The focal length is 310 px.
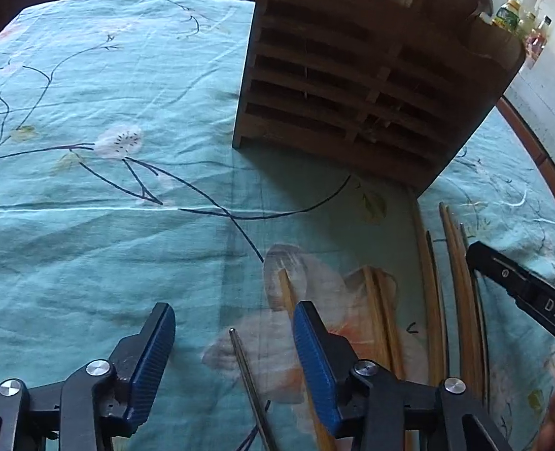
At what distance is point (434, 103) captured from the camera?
0.498 ft

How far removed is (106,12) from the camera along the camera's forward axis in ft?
0.889

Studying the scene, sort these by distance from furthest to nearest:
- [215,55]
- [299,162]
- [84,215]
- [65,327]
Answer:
[215,55], [299,162], [84,215], [65,327]

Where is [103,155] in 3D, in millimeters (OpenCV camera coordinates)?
(-99, -41, 157)

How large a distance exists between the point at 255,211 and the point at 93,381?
118 mm

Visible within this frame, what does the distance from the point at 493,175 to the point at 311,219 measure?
0.828 ft

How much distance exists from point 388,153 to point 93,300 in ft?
0.602

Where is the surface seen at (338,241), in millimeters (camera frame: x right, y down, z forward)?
(34, 9, 170)

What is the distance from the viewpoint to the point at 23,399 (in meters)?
0.051

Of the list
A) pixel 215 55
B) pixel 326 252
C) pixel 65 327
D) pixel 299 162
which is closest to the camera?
pixel 65 327

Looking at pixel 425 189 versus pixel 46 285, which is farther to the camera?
pixel 425 189

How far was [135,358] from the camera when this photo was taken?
0.253 ft

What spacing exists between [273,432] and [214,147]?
0.157m

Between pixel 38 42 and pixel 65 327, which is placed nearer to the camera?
pixel 65 327

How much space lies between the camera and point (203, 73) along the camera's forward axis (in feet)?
0.747

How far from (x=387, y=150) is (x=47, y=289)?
7.96 inches

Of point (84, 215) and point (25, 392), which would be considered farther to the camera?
point (84, 215)

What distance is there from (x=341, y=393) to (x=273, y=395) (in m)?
0.053

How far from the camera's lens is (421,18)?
113mm

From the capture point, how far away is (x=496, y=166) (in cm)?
29.7

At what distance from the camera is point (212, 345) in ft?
0.400

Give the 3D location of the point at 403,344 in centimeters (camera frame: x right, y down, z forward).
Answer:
(6.8, 6.1, 14.7)

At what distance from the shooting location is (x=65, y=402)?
5.4cm
